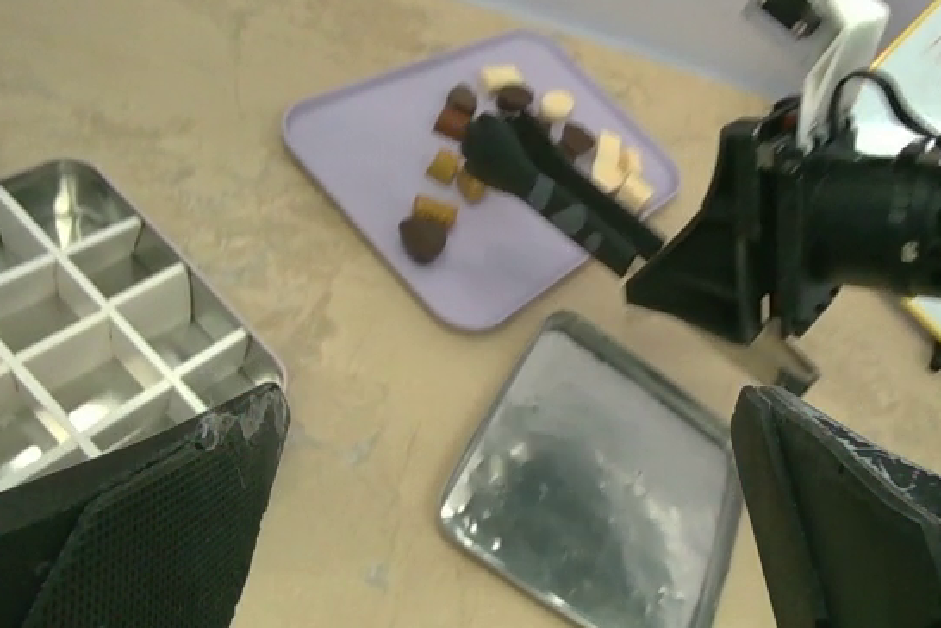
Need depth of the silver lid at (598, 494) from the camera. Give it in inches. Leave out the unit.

18.8

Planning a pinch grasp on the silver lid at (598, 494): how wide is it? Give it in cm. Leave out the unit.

19.1

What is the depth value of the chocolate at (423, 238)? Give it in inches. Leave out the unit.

20.0

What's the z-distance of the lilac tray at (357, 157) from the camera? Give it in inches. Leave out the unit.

21.5

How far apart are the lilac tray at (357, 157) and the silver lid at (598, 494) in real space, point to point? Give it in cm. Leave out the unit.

29.5

